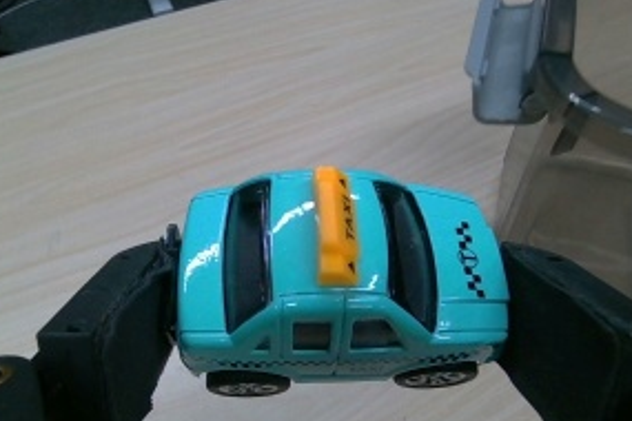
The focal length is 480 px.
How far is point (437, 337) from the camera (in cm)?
8.2
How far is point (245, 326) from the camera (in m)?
0.079
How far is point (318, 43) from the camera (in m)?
0.395
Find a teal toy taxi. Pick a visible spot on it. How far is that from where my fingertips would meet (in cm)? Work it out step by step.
Where the fingertips would meet: at (338, 277), depth ≈ 11.2 cm
Teal toy taxi: at (342, 286), depth ≈ 7.7 cm
Forward = object depth - fingertip depth = 7.7 - 11.2 = -3.5 cm
Right of the fingertips ≈ -0.3 cm
Down from the fingertips ≈ -0.1 cm
Total distance = sqrt(forward^2 + right^2 + down^2) = sqrt((-3.5)^2 + (-0.3)^2 + (-0.1)^2) = 3.5 cm
